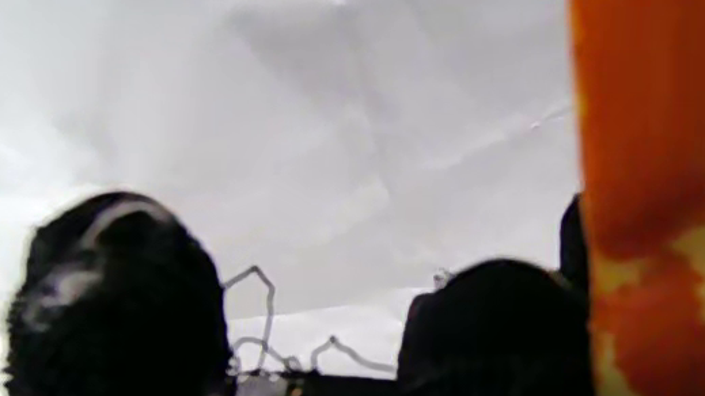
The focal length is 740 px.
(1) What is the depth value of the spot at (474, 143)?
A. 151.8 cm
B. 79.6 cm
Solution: B
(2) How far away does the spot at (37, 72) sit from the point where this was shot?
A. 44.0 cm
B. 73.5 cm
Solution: B
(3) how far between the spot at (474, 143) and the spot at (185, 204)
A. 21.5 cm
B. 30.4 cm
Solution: B
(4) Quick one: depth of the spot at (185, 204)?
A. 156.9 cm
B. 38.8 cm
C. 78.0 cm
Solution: C
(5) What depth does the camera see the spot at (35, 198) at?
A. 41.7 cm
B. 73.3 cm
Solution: B
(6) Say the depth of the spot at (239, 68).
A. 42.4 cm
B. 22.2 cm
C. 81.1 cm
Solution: C
